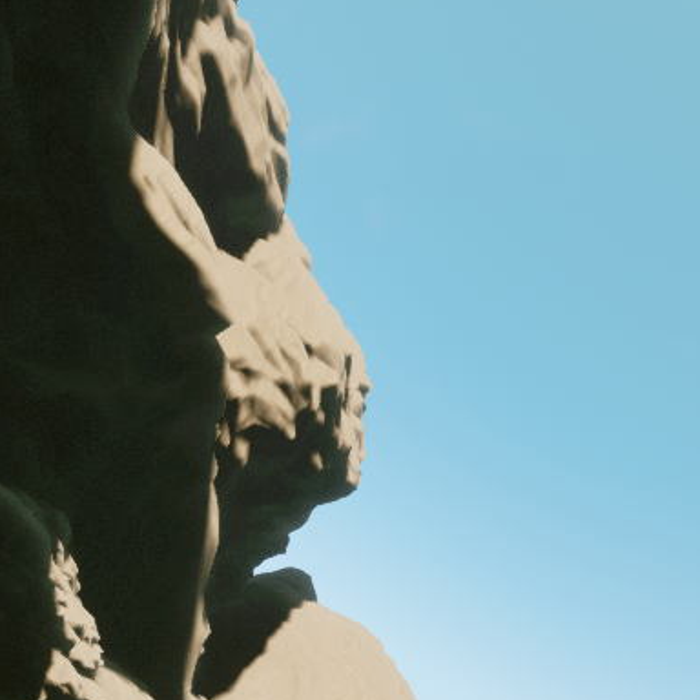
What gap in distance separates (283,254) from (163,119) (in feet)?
53.2

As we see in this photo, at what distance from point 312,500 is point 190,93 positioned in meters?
31.1

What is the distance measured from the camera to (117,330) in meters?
23.2

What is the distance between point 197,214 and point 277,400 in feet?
47.5

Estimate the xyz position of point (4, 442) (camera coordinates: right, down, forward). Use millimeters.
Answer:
(-11369, 3116, 19148)

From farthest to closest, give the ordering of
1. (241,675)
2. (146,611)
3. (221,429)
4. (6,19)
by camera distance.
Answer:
(241,675) > (221,429) > (146,611) > (6,19)

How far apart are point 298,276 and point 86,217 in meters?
27.1

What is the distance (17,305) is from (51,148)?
201 inches

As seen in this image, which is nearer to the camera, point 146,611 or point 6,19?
point 6,19

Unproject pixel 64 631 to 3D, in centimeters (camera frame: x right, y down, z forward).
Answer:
(-778, 771, 1533)

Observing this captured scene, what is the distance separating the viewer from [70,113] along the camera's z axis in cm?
2037

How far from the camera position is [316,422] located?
4356cm

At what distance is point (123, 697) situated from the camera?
66.8 feet

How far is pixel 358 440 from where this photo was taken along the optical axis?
56945mm

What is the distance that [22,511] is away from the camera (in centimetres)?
1516

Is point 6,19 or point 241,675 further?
point 241,675

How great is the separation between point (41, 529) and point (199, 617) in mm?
16554

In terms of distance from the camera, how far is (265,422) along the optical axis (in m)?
35.8

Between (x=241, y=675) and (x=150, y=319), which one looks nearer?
(x=150, y=319)

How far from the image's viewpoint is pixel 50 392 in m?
23.2

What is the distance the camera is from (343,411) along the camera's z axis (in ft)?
174

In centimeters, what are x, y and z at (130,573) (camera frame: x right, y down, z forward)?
(-1000, 1022, 2577)

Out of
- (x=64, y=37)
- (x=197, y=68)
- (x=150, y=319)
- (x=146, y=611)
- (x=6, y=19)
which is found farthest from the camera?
(x=197, y=68)
